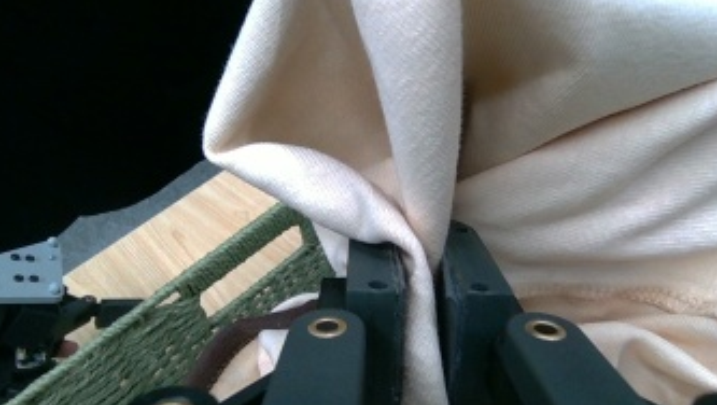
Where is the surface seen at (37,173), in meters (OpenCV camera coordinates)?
(-0.649, -0.058, 0.957)

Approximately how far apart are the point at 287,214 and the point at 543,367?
0.778 feet

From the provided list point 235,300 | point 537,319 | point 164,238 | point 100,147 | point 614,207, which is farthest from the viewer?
point 100,147

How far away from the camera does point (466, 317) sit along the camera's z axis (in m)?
0.075

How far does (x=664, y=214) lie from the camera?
8.8 centimetres

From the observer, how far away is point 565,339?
2.59 inches

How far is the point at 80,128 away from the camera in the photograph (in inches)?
38.20

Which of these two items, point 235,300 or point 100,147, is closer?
point 235,300

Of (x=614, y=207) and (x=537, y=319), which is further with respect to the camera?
(x=614, y=207)

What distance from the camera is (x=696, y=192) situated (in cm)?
8.6

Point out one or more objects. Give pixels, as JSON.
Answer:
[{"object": "fabric", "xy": [599, 179]}]

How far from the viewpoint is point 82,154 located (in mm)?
1000

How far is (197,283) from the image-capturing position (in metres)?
0.258

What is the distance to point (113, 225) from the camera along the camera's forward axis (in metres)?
1.093

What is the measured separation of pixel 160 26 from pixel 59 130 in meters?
0.291

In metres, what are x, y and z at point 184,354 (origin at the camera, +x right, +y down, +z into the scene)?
(-0.104, 0.091, 0.278)

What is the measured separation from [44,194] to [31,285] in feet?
2.843

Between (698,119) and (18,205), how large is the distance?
3.820 ft
